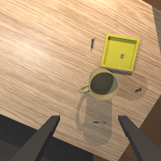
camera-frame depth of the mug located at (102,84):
15.5in
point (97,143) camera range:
17.7in
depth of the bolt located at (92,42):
14.4in
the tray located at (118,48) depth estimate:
14.4in
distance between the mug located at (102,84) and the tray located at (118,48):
5.3in
